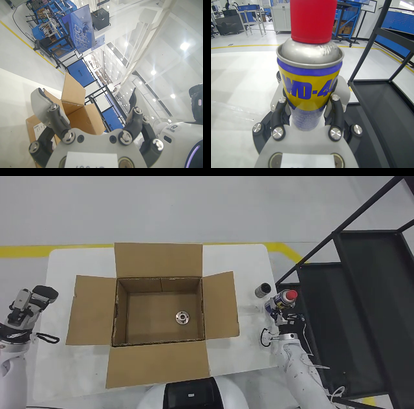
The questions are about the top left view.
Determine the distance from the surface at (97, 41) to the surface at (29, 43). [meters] 2.57 m
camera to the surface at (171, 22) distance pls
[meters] 3.21 m
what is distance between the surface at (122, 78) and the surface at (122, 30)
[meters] 3.74 m
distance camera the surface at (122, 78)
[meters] 6.63 m
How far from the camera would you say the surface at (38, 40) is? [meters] 2.08 m
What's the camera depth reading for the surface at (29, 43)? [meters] 1.82 m
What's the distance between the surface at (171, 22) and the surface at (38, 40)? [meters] 5.71 m
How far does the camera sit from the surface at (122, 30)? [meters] 3.75 m
